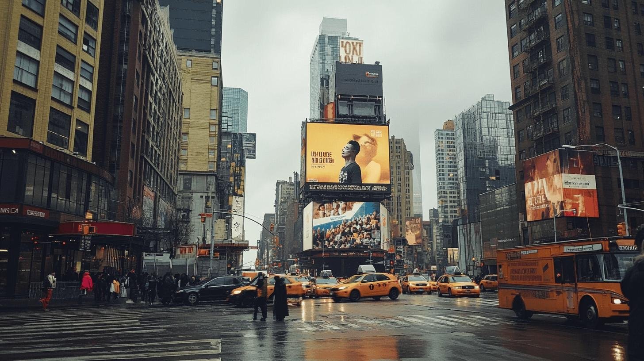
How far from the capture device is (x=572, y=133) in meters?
62.8

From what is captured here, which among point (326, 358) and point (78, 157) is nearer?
point (326, 358)

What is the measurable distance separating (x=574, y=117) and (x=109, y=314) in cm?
5975

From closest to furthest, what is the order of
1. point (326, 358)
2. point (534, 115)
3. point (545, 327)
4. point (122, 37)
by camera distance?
point (326, 358)
point (545, 327)
point (122, 37)
point (534, 115)

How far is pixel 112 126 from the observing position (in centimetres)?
4959

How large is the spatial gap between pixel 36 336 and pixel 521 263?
16.9m

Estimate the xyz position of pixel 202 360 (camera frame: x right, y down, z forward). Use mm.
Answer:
(-2371, 3563, 9641)

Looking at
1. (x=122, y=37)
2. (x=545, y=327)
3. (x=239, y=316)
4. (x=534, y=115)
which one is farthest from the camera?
(x=534, y=115)

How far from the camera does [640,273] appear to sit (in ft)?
13.1

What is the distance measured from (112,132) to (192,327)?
38.7 metres

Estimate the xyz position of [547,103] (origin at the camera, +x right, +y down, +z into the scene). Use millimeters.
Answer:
(31240, -10617, 67312)

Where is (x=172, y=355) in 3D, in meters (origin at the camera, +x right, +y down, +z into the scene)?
(-3.18, 3.72, 10.36)

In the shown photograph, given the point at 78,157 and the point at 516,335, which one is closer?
the point at 516,335

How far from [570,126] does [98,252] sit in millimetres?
57626

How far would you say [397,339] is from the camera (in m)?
12.6

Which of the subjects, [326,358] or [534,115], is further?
[534,115]

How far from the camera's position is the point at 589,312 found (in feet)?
51.1

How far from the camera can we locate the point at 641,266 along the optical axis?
4020 millimetres

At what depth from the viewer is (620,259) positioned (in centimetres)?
1516

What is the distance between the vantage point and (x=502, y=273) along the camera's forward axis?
2061 centimetres

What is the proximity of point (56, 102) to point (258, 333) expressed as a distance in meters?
31.8

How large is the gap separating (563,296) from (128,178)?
4504cm

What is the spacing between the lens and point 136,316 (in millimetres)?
21422
